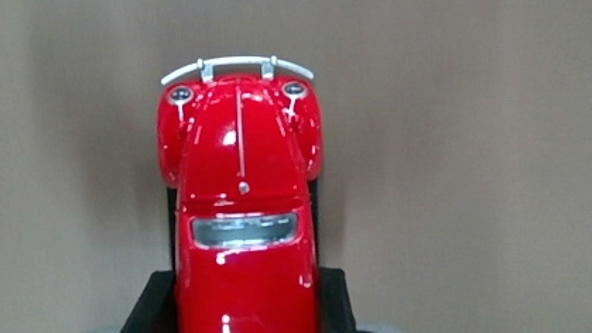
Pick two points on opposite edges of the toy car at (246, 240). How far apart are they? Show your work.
True size: about 3.5 cm
Edges: (172, 241), (316, 240)
Size in pixels = sqrt((316 - 172)^2 + (241 - 240)^2) = 144 px
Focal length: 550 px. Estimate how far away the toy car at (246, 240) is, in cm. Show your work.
Depth = focal length * true size / size in pixels = 550 * 3.5 / 144 = 13.4 cm
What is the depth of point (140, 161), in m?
0.162
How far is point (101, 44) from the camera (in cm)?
15.7
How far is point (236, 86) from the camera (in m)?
0.134
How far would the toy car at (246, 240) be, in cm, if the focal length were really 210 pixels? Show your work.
Depth = focal length * true size / size in pixels = 210 * 3.5 / 144 = 5.1 cm
